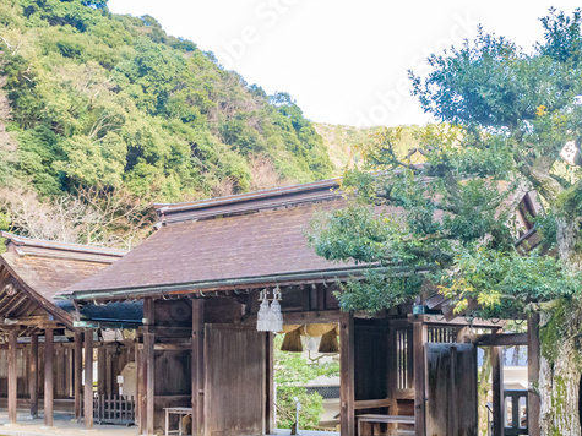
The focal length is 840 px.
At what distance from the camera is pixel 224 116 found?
43800 millimetres

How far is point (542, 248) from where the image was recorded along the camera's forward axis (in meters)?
10.6

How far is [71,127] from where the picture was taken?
38.2 metres

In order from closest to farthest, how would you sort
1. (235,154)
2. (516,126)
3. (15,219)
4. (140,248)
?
(516,126), (140,248), (15,219), (235,154)

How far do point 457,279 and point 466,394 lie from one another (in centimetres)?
502

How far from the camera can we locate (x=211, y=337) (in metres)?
15.2

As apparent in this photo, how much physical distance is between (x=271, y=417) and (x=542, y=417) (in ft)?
24.5

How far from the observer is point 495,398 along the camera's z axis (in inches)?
563

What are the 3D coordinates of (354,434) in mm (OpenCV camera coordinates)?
(1029, 3485, 13366)

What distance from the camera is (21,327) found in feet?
66.8

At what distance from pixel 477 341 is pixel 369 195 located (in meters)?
4.09

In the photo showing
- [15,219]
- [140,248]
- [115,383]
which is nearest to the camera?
[140,248]

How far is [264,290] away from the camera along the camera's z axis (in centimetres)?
1472

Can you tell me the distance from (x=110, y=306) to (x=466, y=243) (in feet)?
34.3

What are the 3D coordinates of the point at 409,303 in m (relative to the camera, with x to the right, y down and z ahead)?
(1.87, 1.34, 13.15)

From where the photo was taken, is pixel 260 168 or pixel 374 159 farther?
pixel 260 168

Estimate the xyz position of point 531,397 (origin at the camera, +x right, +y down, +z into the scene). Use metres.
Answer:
(3.20, 2.39, 10.99)

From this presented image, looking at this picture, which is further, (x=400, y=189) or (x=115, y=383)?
(x=115, y=383)

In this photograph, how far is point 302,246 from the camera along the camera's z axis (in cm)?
1426

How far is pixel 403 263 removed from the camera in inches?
403

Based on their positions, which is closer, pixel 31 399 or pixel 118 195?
pixel 31 399

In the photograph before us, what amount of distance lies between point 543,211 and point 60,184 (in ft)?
99.0

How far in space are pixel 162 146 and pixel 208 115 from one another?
5637 millimetres
